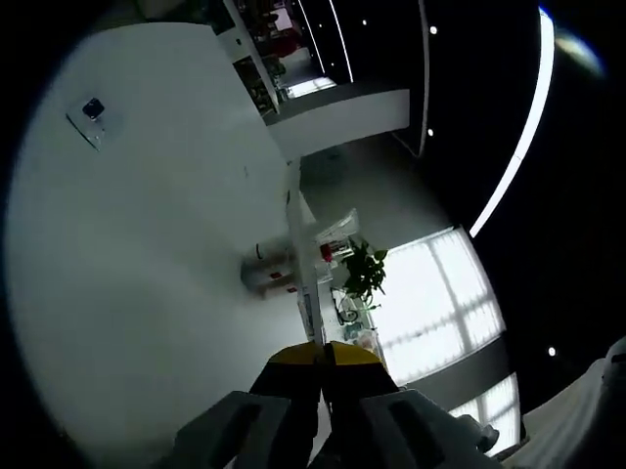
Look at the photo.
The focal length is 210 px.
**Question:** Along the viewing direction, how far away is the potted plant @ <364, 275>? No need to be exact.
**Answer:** 1.2 m

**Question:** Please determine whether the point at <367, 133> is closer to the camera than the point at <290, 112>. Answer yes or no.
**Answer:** no

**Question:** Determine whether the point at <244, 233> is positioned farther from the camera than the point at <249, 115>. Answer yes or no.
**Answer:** no

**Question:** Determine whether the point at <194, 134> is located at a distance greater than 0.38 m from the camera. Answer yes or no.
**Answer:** no

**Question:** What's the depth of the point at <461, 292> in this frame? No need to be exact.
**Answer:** 2.2 m

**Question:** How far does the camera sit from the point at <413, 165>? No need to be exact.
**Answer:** 3.1 m

